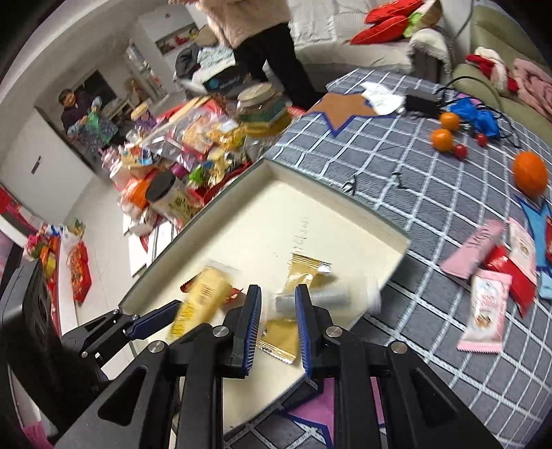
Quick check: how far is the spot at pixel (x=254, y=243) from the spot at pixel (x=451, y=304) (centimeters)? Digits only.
21.7
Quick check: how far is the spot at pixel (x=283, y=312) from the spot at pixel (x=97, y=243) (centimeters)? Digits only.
199.3
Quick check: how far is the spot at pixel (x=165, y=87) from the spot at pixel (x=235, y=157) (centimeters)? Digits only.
476.5
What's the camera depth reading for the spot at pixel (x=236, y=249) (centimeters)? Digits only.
24.0
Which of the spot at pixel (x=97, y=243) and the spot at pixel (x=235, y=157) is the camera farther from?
spot at pixel (x=97, y=243)
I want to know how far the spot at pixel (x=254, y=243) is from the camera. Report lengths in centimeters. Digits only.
23.7
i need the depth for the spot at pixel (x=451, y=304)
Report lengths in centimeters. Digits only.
14.1
